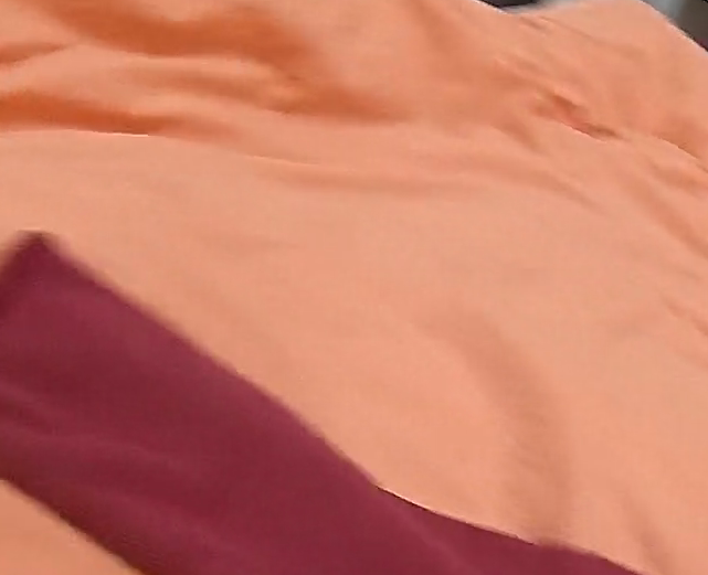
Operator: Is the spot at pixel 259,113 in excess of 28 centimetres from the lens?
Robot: yes
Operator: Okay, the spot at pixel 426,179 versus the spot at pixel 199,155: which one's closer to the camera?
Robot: Comparing how far the spot at pixel 426,179 and the spot at pixel 199,155 are from the camera, the nearer is the spot at pixel 199,155.
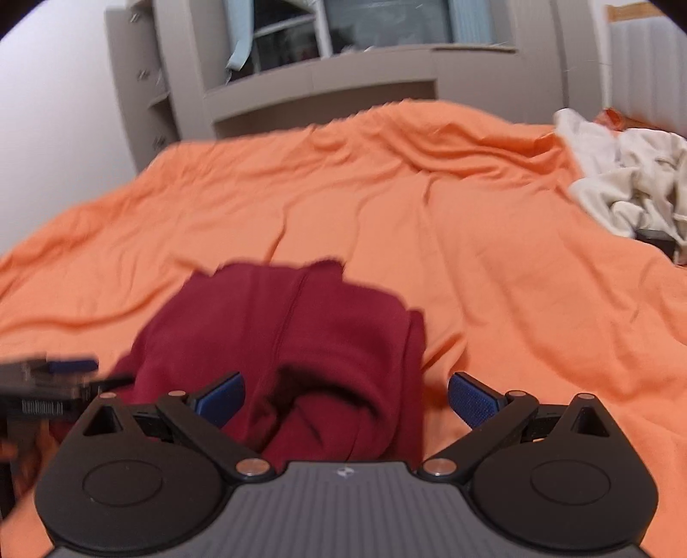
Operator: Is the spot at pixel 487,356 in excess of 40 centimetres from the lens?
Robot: no
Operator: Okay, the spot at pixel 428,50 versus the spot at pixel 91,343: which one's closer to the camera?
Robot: Comparing how far the spot at pixel 428,50 and the spot at pixel 91,343 are from the camera, the nearer is the spot at pixel 91,343.
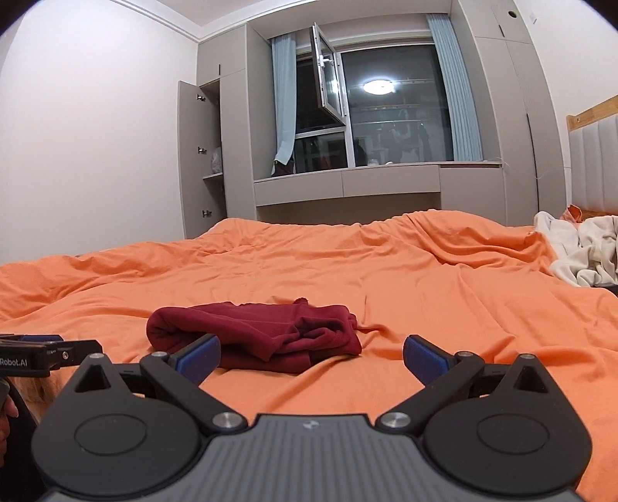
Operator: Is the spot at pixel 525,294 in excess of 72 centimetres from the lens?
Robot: no
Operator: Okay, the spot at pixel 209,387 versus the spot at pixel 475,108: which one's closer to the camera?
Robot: Comparing how far the spot at pixel 209,387 and the spot at pixel 475,108 are from the camera, the nearer is the spot at pixel 209,387.
